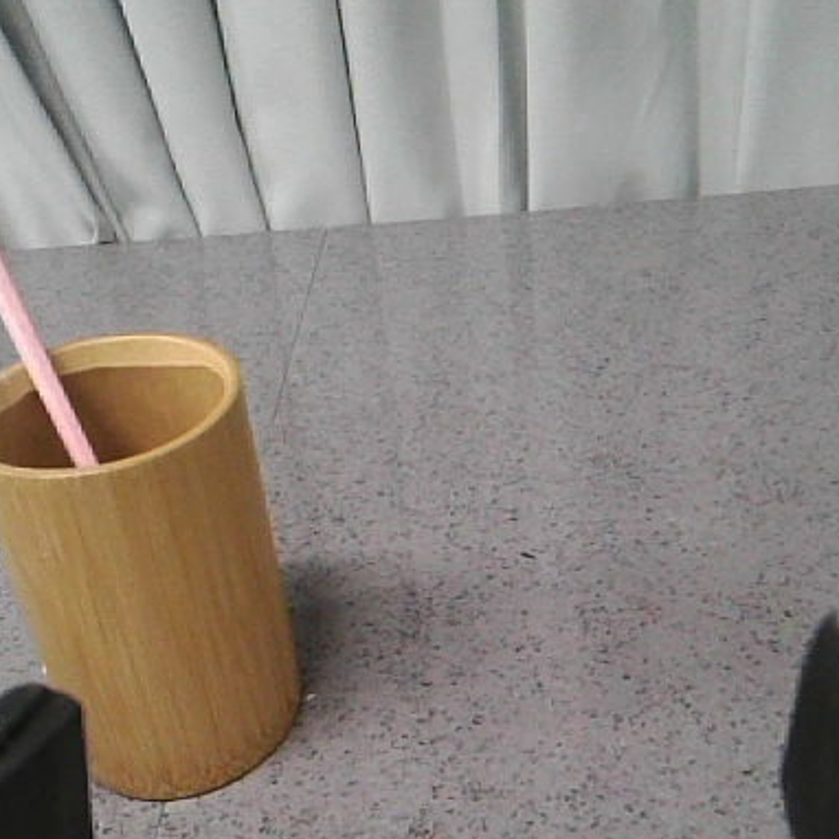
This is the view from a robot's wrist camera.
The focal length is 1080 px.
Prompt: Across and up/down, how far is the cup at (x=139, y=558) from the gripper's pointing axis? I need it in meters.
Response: left by 0.079 m, down by 0.061 m

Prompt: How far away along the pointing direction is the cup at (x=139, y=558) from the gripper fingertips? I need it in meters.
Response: 0.173 m

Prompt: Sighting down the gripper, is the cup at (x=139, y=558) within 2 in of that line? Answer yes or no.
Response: no

